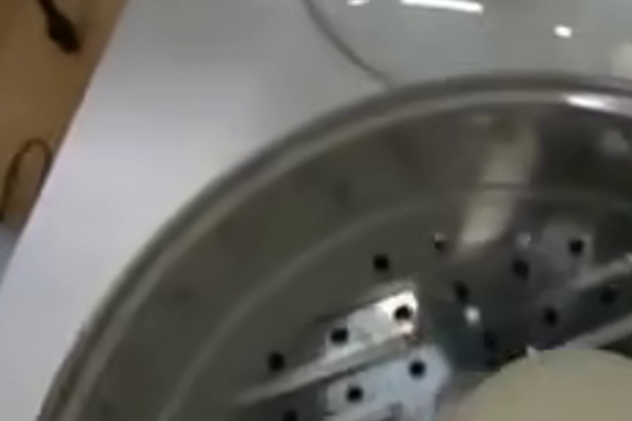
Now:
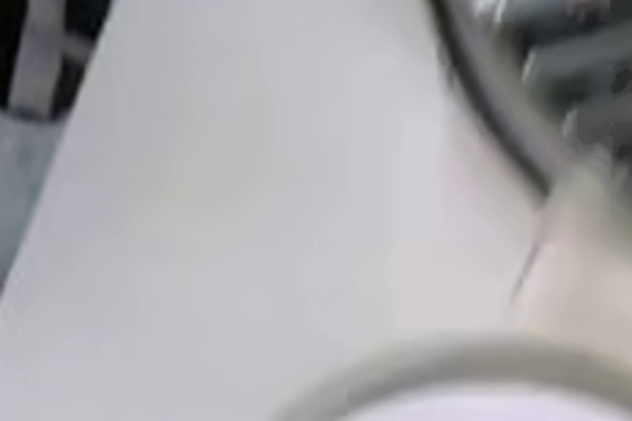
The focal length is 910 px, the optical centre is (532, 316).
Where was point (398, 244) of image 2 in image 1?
out of view
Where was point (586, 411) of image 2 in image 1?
out of view
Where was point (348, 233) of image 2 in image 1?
out of view
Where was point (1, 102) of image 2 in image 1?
out of view
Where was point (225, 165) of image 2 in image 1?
out of view
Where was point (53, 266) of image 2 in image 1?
out of view
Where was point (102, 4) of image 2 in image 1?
out of view
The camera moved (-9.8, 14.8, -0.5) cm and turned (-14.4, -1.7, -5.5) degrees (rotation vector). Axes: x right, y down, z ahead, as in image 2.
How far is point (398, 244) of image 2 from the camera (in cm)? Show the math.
Match in image 1: out of view, so can't triangulate
Depth by eye ≈ 46.1 cm
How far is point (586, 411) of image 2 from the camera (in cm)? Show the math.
Match in image 1: out of view, so can't triangulate
Depth by eye ≈ 43.9 cm
